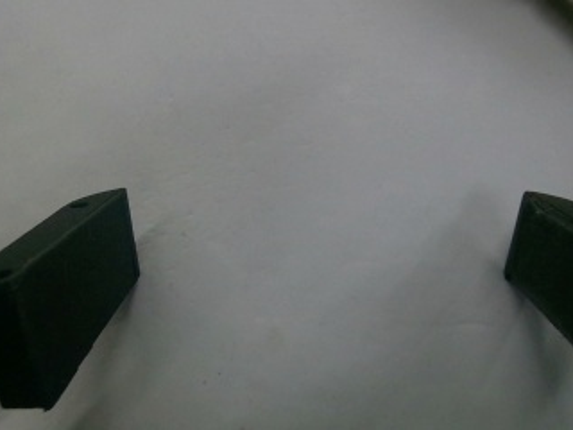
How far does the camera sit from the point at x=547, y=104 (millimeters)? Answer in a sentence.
Measured from the camera, the point at x=547, y=104 is 120 millimeters away.
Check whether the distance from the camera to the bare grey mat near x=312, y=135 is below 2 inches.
nope
